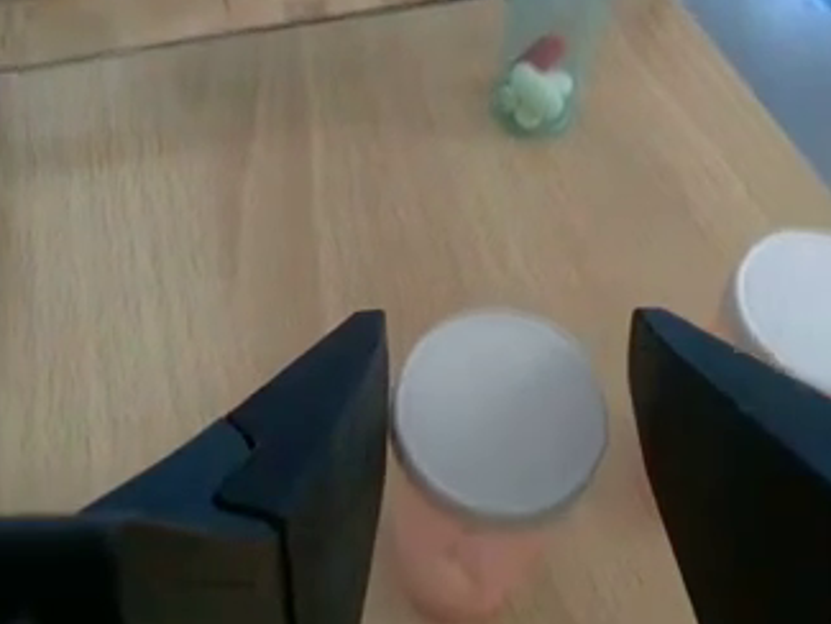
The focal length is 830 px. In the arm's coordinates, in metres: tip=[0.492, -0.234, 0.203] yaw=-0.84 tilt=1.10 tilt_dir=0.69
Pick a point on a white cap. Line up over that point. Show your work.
White cap: at (497, 400)
Spot straight below the gripper: (524, 342)
Offset right in the picture ~ -0.004 m
Offset up in the picture ~ -0.011 m
Picture right, in the arm's axes = (cos(yaw), sin(yaw)) = (cos(-0.84), sin(-0.84)) = (0.667, -0.745)
Picture up, in the arm's axes = (-sin(yaw), cos(yaw)) = (0.745, 0.667)
Move = offset right * picture right + offset up * picture up = -0.004 * (0.667, -0.745) + (-0.011) * (0.745, 0.667) = (-0.011, -0.004) m
Target = tip + move = (0.492, -0.234) + (-0.011, -0.004) = (0.481, -0.238) m
Length of the move = sqrt((-0.011)**2 + (-0.004)**2) = 0.012 m
Lined up before the move (within 0.02 m)? 0.012 < 0.02, so yes
